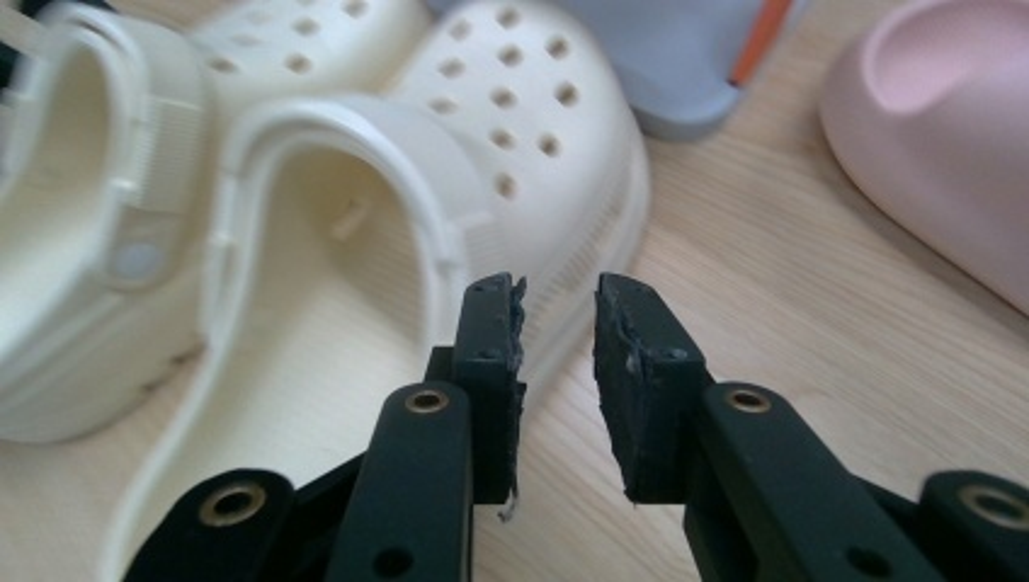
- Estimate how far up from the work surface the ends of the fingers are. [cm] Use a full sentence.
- The tool tip's height over the work surface is 9.0 cm.
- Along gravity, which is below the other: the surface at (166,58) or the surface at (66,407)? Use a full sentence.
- The one that's lower is the surface at (66,407).
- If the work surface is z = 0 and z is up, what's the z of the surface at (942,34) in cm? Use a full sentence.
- The surface at (942,34) is 3.1 cm above the work surface.
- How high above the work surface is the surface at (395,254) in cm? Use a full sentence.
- Measured up from the work surface, the surface at (395,254) is at 0.0 cm.
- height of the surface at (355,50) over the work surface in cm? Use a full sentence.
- Relative to the work surface, the height of the surface at (355,50) is 5.8 cm.
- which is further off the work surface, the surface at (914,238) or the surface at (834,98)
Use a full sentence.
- The one that's higher is the surface at (834,98).
